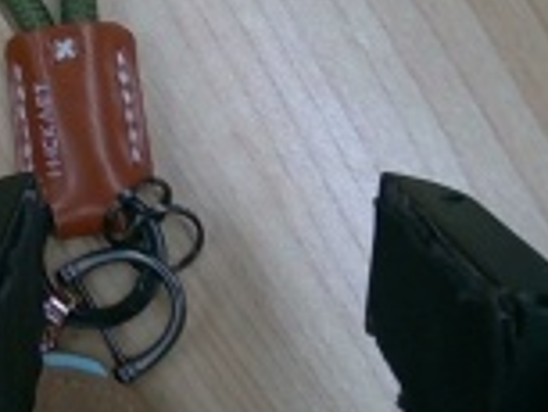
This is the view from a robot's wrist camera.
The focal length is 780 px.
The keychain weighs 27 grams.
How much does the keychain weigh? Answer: 27 grams
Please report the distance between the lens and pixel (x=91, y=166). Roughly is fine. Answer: 6 inches
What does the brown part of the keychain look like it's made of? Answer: It looks like it's made of leather.
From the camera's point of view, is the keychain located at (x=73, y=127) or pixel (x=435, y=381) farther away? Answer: the keychain located at (x=73, y=127)
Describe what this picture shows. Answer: A keychain with a brown leather piece, a green cord and dark metal rings lies on a pale wood-grain surface between two black gripper fingers.
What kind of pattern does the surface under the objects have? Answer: Diagonal wood grain
